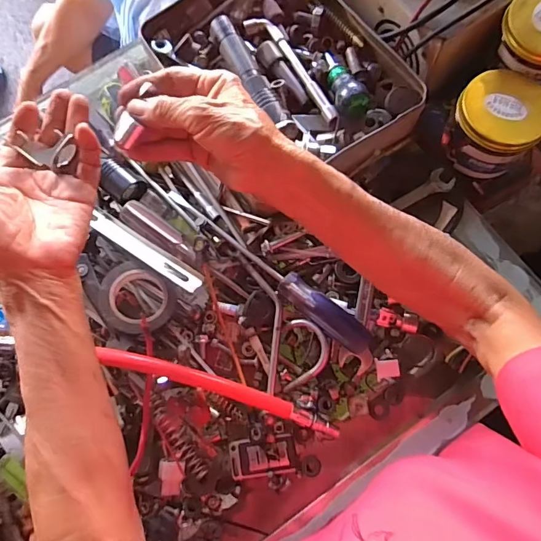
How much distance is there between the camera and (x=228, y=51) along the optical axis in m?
0.431

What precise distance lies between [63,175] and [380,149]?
0.964 ft

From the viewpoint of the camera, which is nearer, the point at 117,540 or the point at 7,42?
the point at 117,540

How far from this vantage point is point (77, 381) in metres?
0.309

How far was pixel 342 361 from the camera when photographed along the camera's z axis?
394 mm

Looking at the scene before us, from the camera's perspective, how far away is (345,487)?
1.263ft

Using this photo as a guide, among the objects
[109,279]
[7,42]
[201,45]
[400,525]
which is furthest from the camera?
[7,42]

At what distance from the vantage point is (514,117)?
15.69 inches

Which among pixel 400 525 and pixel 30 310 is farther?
pixel 30 310

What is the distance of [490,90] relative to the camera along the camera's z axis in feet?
1.342

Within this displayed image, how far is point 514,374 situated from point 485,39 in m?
0.353

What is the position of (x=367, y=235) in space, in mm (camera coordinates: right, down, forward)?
(73, -26, 329)

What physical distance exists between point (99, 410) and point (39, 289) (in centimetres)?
9.7

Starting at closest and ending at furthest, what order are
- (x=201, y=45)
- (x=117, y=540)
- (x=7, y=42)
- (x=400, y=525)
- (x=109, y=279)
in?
(x=400, y=525), (x=117, y=540), (x=109, y=279), (x=201, y=45), (x=7, y=42)

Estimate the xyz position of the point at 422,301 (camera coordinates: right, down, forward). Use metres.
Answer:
(0.122, 0.025, 0.353)

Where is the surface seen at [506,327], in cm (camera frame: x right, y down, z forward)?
(16.4, 3.9, 30.4)

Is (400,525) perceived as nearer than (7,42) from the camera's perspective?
Yes

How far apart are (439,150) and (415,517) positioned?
0.350 m

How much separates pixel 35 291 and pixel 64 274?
22 millimetres

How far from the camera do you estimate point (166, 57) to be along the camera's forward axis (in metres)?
0.453

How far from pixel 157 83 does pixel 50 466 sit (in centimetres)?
28.5

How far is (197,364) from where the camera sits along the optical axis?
40.2cm

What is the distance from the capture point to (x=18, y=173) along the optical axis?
0.344 meters
